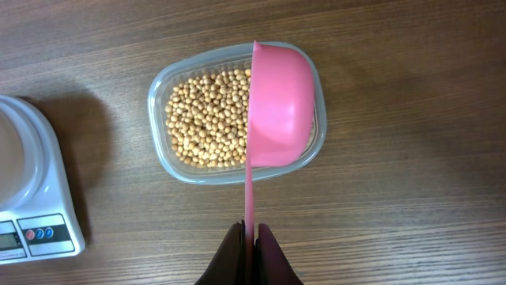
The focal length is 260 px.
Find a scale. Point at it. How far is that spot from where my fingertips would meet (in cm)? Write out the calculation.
Where the fingertips would meet: at (249, 236), depth ≈ 9.5 cm
Scale: at (41, 234), depth ≈ 32.9 cm
Ahead = object depth − fingertip depth = 32.9 − 9.5 = 23.4 cm
Right of the fingertips ≈ -27.1 cm
Down from the fingertips ≈ 8.5 cm
Total distance = √(ahead² + right² + down²) = √(23.4² + (-27.1)² + 8.5²) = 36.8 cm
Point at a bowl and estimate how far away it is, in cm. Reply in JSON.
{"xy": [229, 58], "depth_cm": 23.2}
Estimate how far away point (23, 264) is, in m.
0.358
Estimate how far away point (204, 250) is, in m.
0.324
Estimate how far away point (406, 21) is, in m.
0.274
